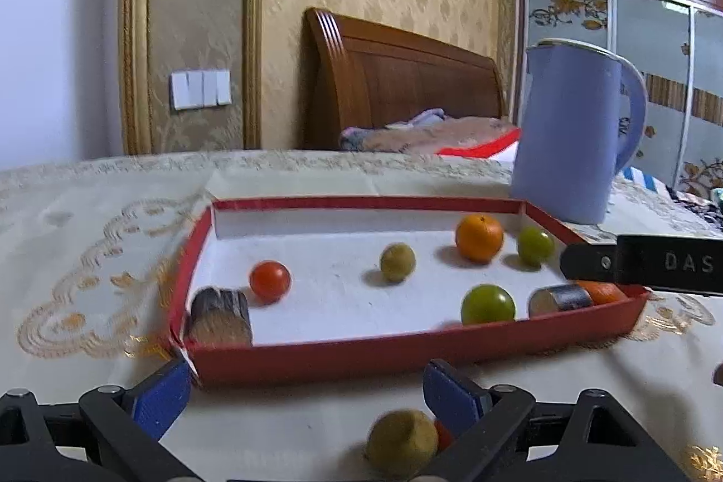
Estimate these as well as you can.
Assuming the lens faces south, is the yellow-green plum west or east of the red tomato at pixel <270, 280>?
west
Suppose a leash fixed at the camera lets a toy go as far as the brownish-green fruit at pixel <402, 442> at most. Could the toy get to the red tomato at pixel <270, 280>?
no
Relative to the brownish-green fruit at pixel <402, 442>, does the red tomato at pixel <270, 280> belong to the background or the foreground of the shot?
the background
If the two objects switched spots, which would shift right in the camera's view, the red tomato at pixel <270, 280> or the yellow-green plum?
the red tomato
